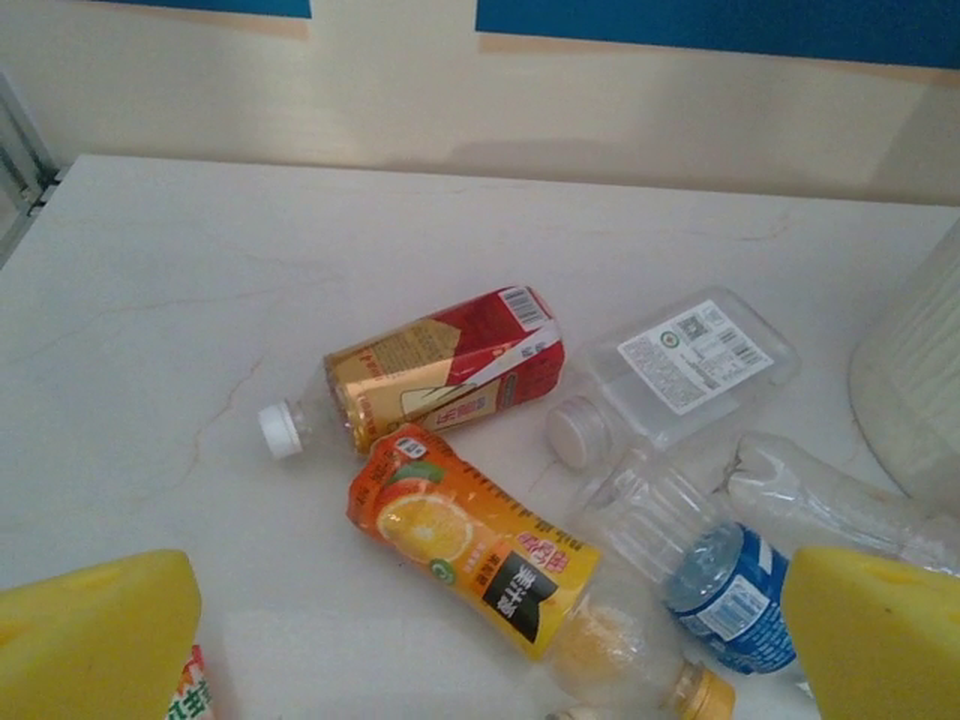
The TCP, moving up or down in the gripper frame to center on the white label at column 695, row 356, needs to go 8.7 centimetres down.
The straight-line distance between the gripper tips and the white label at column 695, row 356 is 31.1 centimetres.
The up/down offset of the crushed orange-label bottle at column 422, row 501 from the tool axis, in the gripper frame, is 11.6 centimetres down.
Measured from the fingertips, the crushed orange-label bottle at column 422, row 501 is 20.1 centimetres away.
